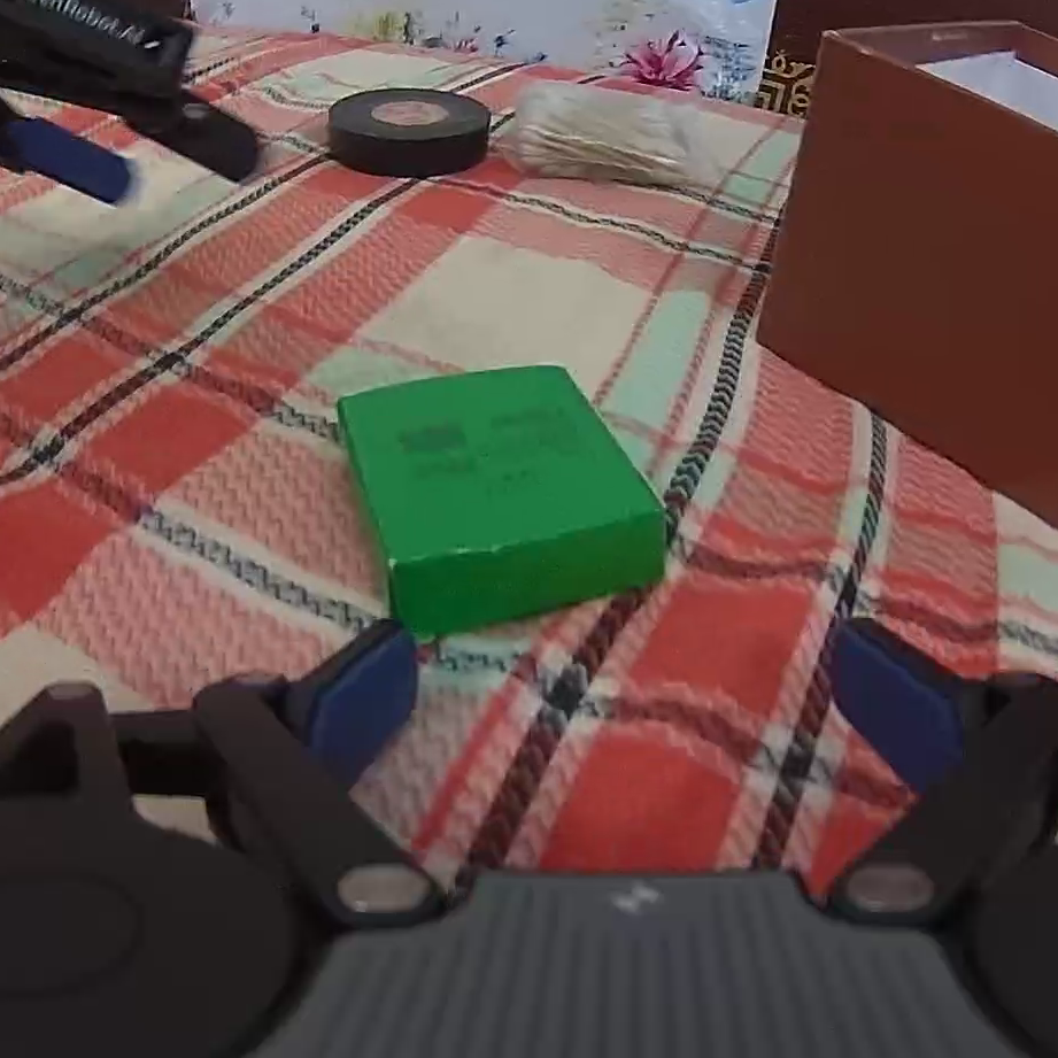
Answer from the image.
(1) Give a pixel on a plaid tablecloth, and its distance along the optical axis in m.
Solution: (38, 449), 0.178 m
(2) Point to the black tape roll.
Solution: (408, 130)
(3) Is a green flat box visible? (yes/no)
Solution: yes
